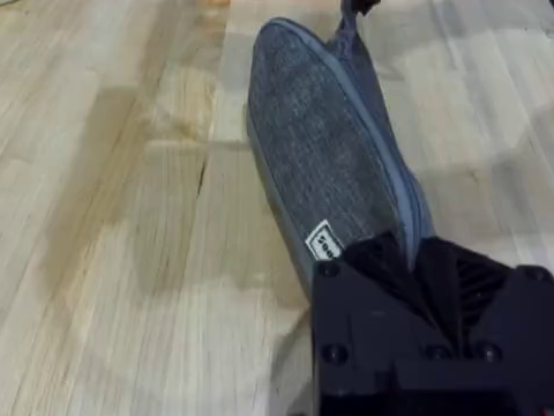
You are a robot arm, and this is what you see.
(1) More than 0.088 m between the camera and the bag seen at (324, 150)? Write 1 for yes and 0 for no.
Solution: 1
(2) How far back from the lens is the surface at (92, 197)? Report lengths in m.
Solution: 0.290 m
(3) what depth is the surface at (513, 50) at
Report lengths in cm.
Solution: 43.1 cm
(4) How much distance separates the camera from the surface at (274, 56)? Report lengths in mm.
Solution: 250 mm
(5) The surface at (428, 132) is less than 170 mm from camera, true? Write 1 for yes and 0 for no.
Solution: 0
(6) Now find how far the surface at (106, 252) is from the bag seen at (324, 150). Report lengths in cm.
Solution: 15.0 cm
